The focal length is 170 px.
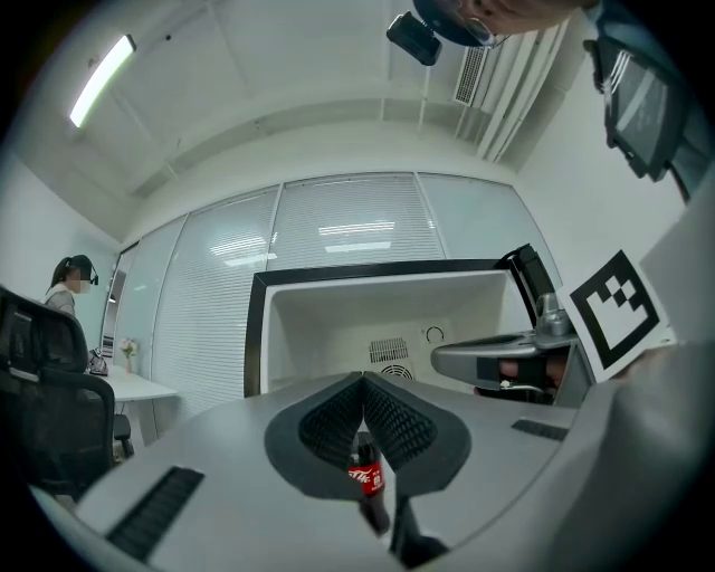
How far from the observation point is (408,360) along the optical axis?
359 millimetres

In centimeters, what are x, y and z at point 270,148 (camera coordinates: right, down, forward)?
(-96.0, -153.6, 140.7)

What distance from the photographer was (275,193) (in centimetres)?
115.4

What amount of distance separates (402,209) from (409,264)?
1.018 m

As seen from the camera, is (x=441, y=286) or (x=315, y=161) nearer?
(x=441, y=286)

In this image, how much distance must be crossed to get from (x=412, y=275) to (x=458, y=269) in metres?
0.073

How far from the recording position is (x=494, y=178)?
47.10 inches

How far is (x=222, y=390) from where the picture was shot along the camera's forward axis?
70.8cm

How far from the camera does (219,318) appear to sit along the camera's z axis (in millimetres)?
841

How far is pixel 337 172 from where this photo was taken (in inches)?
46.60

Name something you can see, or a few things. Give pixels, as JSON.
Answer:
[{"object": "bottle", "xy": [368, 477]}]

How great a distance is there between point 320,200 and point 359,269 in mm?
1121

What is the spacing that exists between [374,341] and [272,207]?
1237 millimetres

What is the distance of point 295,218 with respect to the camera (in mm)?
1064

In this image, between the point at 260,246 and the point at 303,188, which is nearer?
the point at 260,246

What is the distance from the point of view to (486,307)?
0.289 metres

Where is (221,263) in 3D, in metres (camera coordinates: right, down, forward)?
(-0.937, -0.167, 0.962)

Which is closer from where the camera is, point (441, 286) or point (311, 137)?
point (441, 286)
